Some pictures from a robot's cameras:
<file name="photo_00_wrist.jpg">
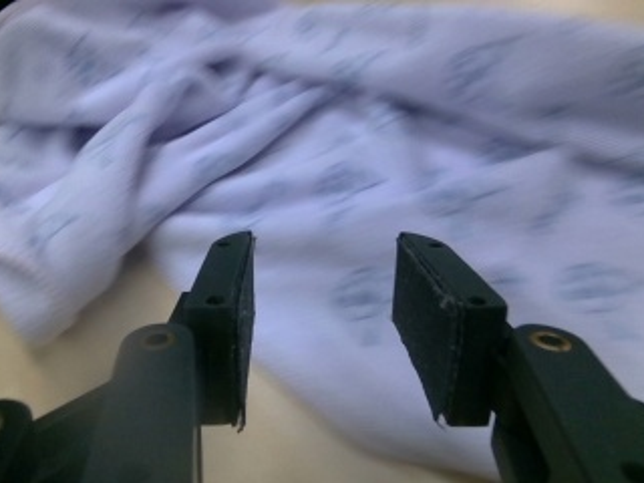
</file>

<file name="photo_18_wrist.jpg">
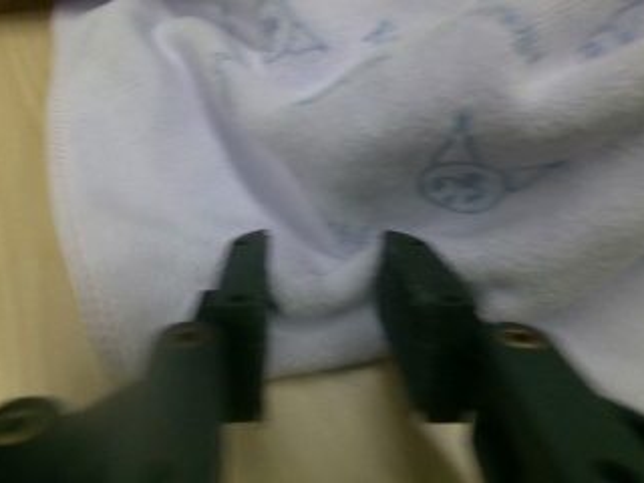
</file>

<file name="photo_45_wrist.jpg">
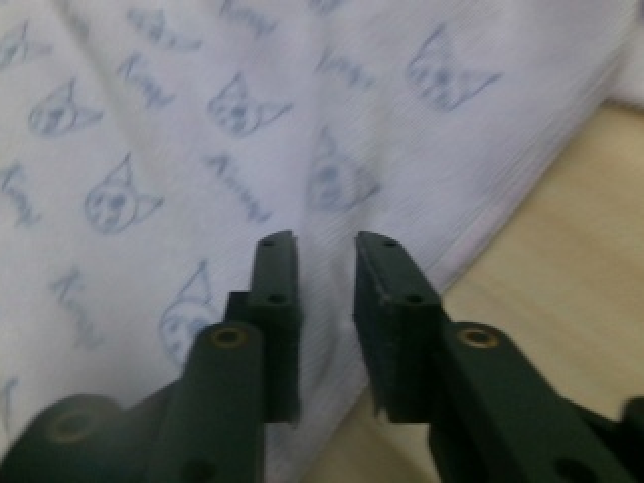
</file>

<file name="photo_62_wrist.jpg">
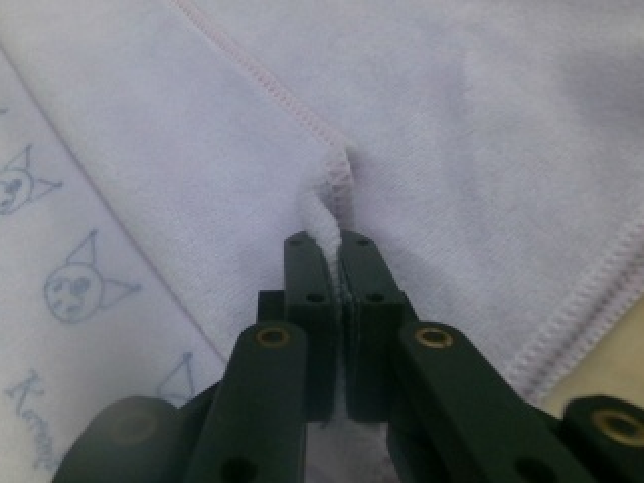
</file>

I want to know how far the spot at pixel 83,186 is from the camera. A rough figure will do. 168 millimeters
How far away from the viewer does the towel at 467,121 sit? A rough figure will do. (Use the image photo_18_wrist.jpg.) 97 millimeters
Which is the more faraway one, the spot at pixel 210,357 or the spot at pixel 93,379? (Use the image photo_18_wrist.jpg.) the spot at pixel 93,379
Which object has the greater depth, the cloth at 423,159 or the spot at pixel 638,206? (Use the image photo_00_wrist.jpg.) the cloth at 423,159
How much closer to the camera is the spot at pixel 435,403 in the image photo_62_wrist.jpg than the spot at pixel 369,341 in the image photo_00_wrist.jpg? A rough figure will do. 113 millimeters
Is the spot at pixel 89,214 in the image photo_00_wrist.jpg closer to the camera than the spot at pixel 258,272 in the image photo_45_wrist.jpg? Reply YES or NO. NO
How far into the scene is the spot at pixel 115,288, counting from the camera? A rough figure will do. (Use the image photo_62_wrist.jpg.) 146 millimeters
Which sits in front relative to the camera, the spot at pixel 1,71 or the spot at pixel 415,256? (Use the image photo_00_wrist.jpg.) the spot at pixel 415,256
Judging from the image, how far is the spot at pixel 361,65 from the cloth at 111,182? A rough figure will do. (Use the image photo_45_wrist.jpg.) 99 millimeters
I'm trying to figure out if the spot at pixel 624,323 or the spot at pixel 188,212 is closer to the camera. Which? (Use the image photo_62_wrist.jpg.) the spot at pixel 624,323
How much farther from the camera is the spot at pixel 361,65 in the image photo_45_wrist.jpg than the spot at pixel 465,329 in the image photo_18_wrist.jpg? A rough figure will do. 75 millimeters
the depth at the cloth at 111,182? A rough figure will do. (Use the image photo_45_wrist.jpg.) 157 millimeters
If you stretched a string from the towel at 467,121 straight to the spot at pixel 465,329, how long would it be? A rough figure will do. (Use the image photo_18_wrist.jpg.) 47 millimeters
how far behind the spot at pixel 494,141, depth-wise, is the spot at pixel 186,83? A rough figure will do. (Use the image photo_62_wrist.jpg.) 28 millimeters
